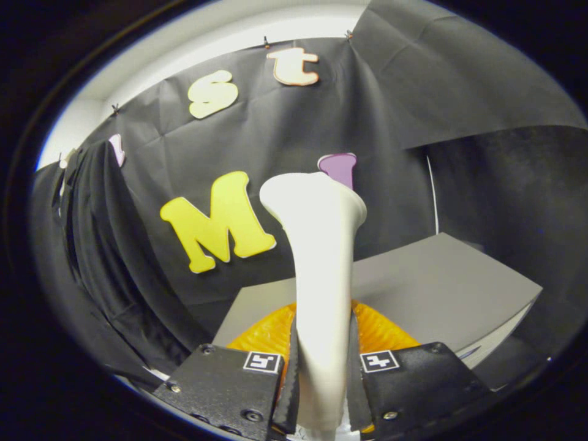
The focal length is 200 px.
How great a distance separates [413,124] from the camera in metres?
0.466

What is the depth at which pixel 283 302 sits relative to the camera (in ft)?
1.179

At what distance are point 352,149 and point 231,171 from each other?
438mm

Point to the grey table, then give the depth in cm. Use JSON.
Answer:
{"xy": [449, 282], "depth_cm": 23.4}

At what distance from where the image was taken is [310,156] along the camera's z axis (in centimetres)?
64.6

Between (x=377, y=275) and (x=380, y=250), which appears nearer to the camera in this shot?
(x=377, y=275)

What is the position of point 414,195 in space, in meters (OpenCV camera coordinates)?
(0.462, -0.117, 0.656)

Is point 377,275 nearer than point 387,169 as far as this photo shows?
Yes

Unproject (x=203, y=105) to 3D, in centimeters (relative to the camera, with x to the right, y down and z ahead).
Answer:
(-36.5, -48.7, 55.6)

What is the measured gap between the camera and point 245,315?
33.8 cm

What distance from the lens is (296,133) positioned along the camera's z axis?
2.041ft

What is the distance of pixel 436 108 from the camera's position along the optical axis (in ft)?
1.091

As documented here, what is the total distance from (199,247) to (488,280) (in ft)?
2.571

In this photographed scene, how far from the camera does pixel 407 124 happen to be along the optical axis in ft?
1.630

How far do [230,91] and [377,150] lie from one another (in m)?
0.634

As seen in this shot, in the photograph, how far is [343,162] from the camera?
2.204ft

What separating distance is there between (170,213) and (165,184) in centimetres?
12.2

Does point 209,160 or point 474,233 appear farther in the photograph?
point 209,160
